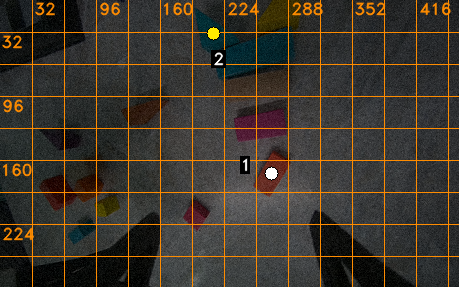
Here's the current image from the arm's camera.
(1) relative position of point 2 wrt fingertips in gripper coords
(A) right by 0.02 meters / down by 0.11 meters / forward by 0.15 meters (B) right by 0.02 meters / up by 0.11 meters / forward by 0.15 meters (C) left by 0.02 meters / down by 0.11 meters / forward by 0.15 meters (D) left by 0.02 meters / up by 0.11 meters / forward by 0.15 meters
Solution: (D) left by 0.02 meters / up by 0.11 meters / forward by 0.15 meters
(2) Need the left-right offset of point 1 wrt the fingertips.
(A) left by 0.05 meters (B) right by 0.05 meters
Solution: (B) right by 0.05 meters
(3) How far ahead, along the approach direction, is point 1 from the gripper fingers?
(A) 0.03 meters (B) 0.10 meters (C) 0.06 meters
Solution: (B) 0.10 meters
